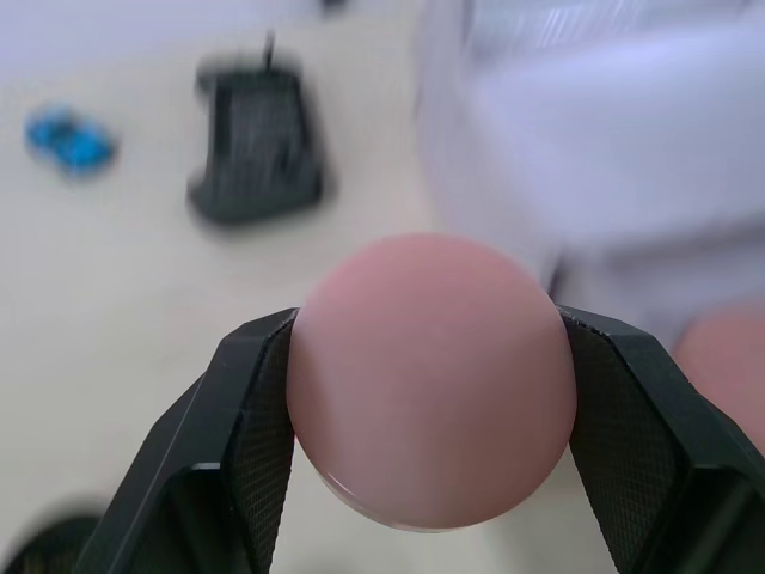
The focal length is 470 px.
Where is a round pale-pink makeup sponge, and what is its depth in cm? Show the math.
Position in the image: (432, 389)
Opposite edges: (431, 234), (431, 529)
Span in the image = 529 - 234 = 295 px
True span: about 5.0 cm
Distance = focal length * true span / span in the image = 470 * 5.0 / 295 = 8.0 cm
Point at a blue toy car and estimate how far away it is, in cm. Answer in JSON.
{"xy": [60, 134], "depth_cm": 41.2}
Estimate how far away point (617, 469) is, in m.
0.068
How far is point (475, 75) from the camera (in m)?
0.232
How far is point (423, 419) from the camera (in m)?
0.076
